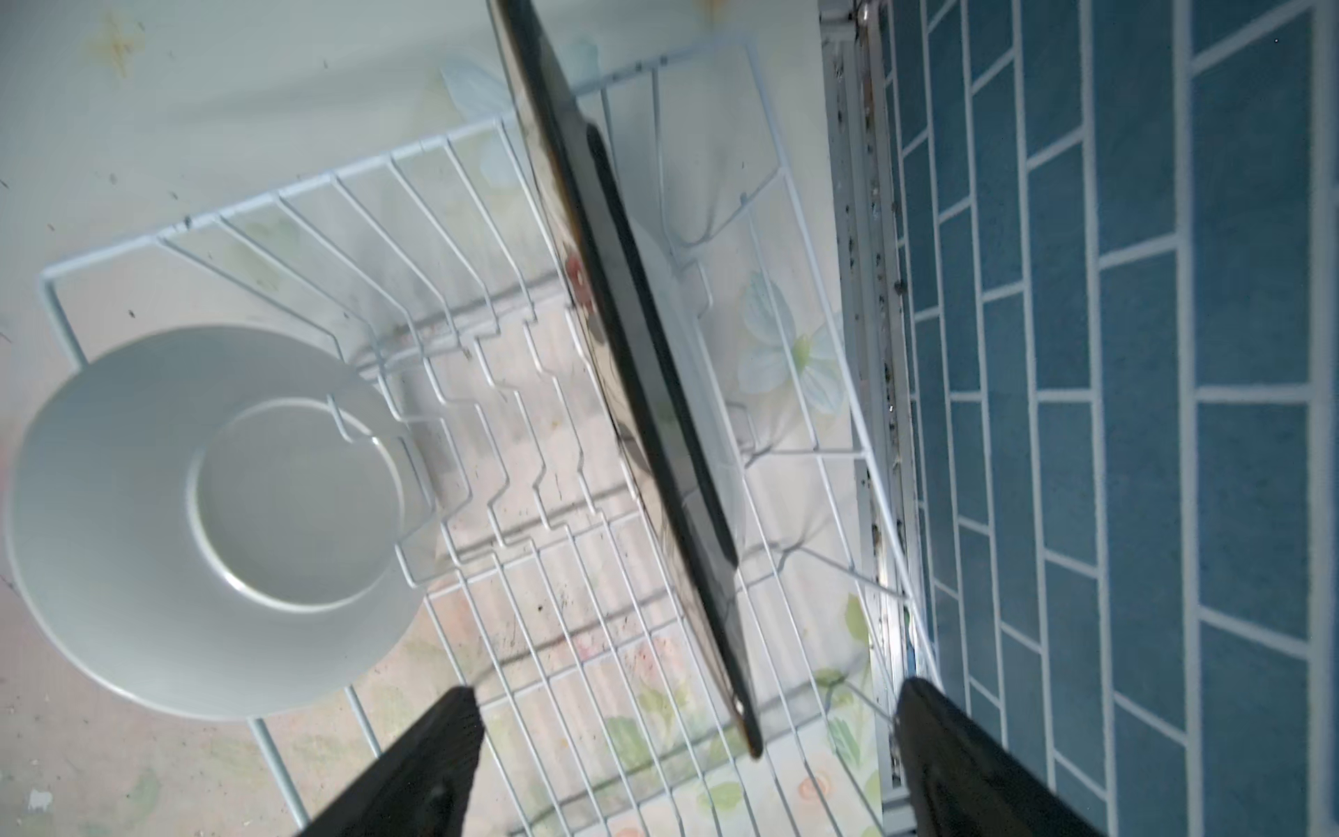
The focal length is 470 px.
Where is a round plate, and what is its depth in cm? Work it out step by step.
Pixel: (192, 489)
Edges: (200, 328), (223, 718)
Apparent size = √((223 − 200)² + (718 − 328)²) = 391 px
Physical size ≈ 16.3 cm
Depth = focal length × physical size / apparent size = 470 × 16.3 / 391 = 19.6 cm
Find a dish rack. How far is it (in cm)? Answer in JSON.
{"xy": [346, 263], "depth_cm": 31.7}
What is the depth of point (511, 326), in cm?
33.2
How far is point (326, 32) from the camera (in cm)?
30.6
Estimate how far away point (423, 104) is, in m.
0.315
